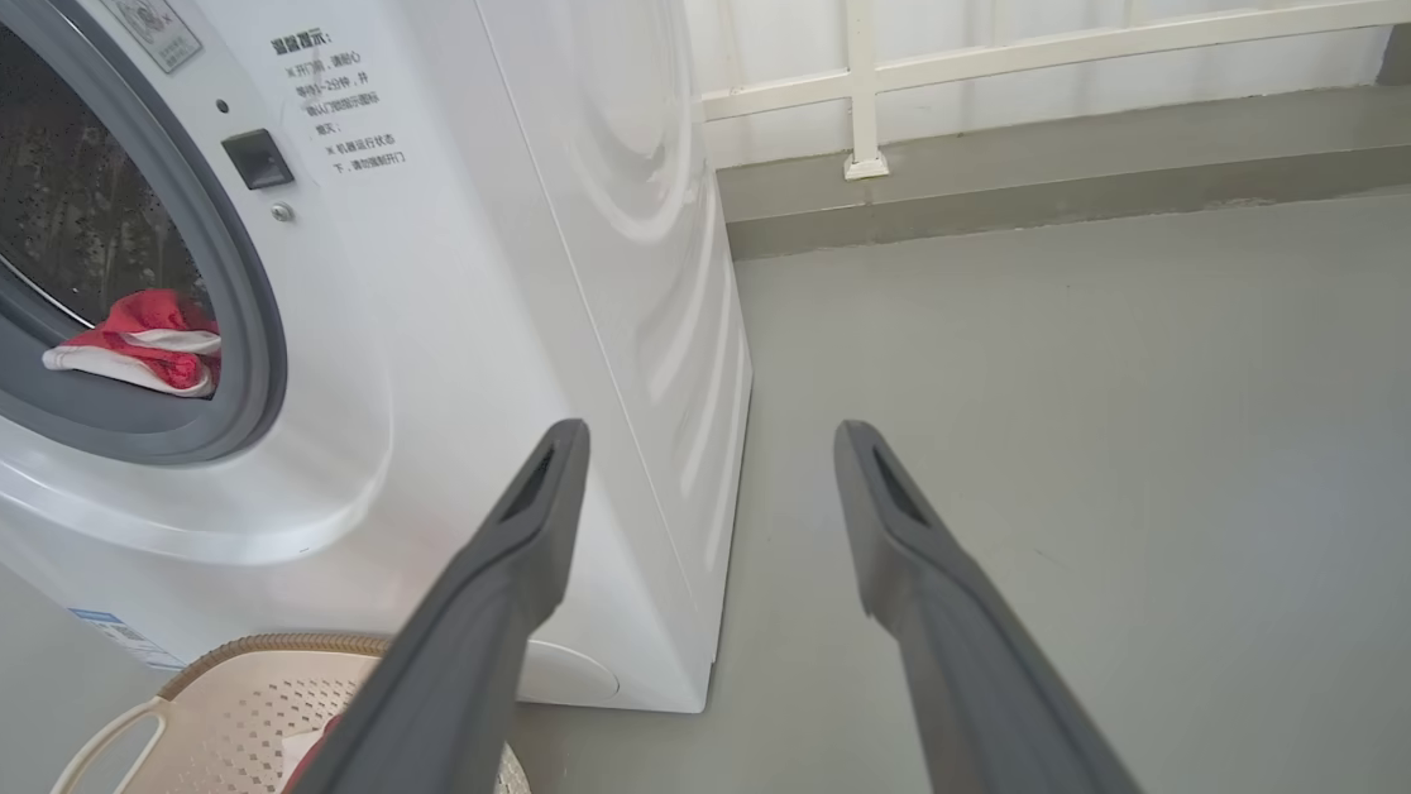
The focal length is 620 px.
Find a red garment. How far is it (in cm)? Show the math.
Position in the image: (149, 347)
Opposite edges: (127, 381), (146, 289)
Apparent span = √((146 - 127)² + (381 - 289)²) = 94 px
Physical span ≈ 6.5 cm
Distance = focal length × physical span / apparent span = 620 × 6.5 / 94 = 42.9 cm
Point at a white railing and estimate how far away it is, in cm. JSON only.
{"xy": [1251, 30], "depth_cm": 80.7}
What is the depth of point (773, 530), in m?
0.588
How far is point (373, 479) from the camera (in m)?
0.334
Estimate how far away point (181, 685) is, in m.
0.442
